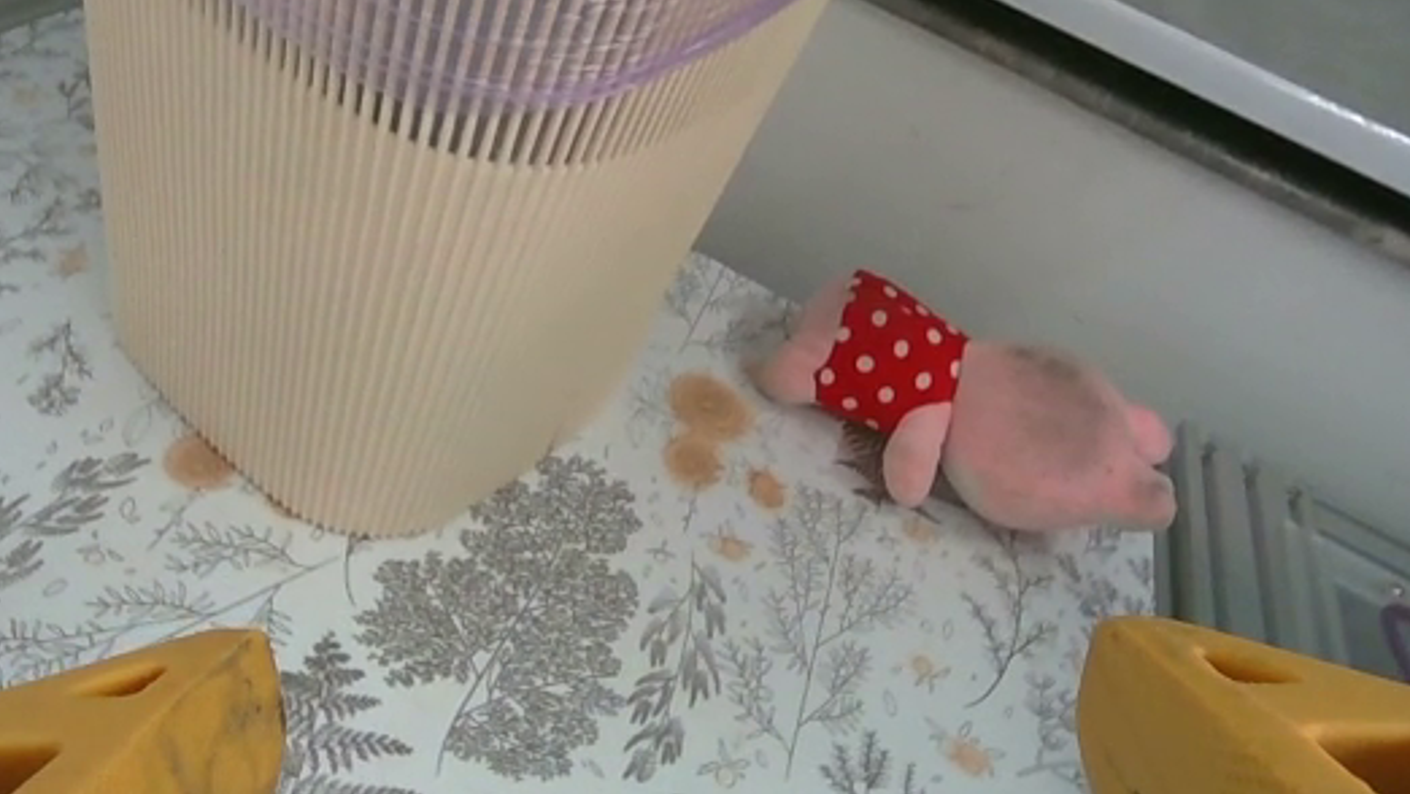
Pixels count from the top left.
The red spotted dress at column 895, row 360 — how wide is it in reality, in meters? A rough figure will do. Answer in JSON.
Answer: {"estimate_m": 0.07}
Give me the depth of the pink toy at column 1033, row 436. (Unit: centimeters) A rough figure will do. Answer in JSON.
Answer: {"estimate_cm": 51}
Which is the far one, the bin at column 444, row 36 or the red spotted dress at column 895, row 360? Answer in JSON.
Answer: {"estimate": "red spotted dress"}
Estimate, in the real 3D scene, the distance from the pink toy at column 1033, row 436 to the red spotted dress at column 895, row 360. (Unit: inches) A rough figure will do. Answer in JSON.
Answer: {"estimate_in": 3}
